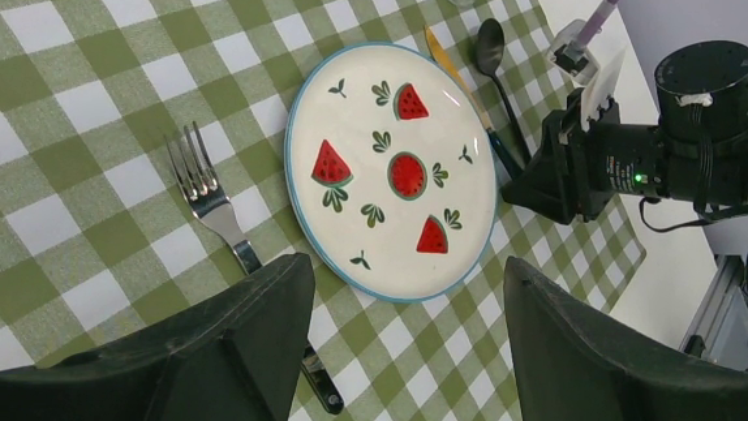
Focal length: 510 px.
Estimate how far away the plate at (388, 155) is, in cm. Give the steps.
Actual size ≈ 20.3 cm
Edge pixels: (332, 57), (448, 290)
Apparent size = √((448 - 332)² + (290 - 57)²) = 260 px
Depth = focal length × actual size / apparent size = 510 × 20.3 / 260 = 39.8 cm
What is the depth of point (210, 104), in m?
0.330
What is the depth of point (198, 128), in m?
0.323
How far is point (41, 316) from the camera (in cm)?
25.8
